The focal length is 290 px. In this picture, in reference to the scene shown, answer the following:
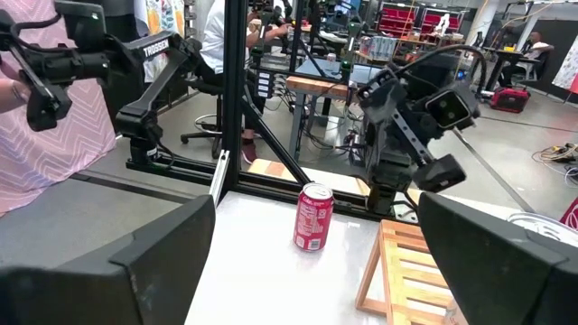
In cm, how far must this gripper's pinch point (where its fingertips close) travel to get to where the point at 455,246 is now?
4.6

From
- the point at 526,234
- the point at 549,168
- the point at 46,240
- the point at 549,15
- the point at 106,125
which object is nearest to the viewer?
the point at 526,234

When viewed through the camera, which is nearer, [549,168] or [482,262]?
[482,262]

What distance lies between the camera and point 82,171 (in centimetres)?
214.5

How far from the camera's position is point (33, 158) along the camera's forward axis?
179.2 centimetres

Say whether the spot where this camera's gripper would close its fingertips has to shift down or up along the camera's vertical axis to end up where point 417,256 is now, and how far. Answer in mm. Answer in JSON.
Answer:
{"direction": "down", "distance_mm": 93}

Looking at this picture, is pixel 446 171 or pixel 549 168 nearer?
pixel 446 171

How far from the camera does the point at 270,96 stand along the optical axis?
2.085 metres

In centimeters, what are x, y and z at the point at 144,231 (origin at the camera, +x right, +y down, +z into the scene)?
(-3.7, 1.7, 7.4)

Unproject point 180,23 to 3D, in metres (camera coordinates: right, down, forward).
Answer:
(-1.197, -1.544, 3.206)

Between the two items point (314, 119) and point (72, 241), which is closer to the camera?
point (72, 241)

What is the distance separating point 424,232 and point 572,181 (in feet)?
13.023

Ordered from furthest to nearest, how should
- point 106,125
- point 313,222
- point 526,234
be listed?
1. point 106,125
2. point 313,222
3. point 526,234

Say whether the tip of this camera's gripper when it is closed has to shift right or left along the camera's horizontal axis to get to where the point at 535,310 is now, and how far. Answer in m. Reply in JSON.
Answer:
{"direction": "right", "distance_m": 0.043}

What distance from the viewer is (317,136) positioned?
314.7 cm

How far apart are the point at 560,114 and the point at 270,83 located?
5821 mm

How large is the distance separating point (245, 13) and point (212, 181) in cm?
35.4

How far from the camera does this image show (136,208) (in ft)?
6.035

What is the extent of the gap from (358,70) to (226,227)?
167.8cm

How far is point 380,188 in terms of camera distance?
0.643 meters

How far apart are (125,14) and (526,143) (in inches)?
187.05

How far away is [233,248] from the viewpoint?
555mm

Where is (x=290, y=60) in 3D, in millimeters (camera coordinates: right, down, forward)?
(11, -720, 2045)

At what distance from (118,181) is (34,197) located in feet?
1.541

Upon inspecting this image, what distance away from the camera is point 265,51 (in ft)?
7.025

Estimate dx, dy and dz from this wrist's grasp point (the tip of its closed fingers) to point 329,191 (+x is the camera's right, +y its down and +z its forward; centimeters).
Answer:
(6.3, 3.2, 42.6)

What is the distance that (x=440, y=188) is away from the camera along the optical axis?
1.311ft
